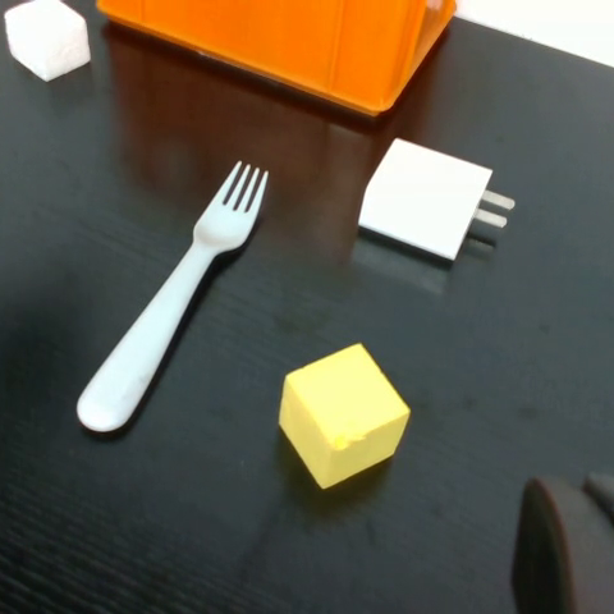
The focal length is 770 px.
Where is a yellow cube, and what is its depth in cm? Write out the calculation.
Pixel: (342, 415)
Edges: (316, 361), (369, 467)
Apparent size = sqrt((369 - 316)^2 + (467 - 361)^2) = 119 px
Actual size: about 4.8 cm
Depth = focal length * actual size / apparent size = 770 * 4.8 / 119 = 31.1 cm
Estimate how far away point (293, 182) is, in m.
0.41
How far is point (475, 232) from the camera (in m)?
0.40
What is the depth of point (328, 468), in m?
0.29
